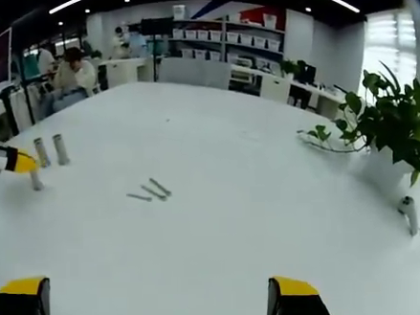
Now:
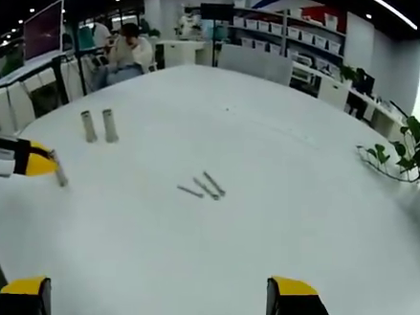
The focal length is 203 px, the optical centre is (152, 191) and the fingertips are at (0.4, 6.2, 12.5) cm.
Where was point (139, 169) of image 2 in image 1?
[92, 186]
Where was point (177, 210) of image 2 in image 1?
[130, 215]
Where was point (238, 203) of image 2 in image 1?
[188, 203]
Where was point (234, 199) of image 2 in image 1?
[183, 199]
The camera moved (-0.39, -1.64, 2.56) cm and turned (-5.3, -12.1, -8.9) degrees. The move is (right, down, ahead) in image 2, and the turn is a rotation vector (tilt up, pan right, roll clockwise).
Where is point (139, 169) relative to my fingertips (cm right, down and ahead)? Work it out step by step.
In image 1: (92, 186)
Lens distortion: small
Without the rotation = (92, 186) rotated by (5.3, 12.1, 8.9) degrees = (139, 162)
Shift in y = 162 - 169 = -7 px, too small to triangulate
Estimated depth ≈ 32.5 cm
Right of the camera ≈ -2.2 cm
Down from the camera ≈ -3.4 cm
Offset = (right, down, depth) - fingertips = (-2.2, -3.4, 32.5) - (0.4, 6.2, 12.5) = (-2.6, -9.6, 20.0) cm
Would the fingertips close on that exact spot? no
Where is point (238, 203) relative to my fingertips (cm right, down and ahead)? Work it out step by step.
In image 1: (188, 203)
Lens distortion: small
Without the rotation = (188, 203) rotated by (5.3, 12.1, 8.9) degrees = (233, 194)
Shift in y = 194 - 203 = -9 px, too small to triangulate
Estimated depth ≈ 26.1 cm
Right of the camera ≈ 11.8 cm
Down from the camera ≈ 1.7 cm
Offset = (right, down, depth) - fingertips = (11.8, 1.7, 26.1) - (0.4, 6.2, 12.5) = (11.4, -4.5, 13.6) cm
Would the fingertips close on that exact spot? no
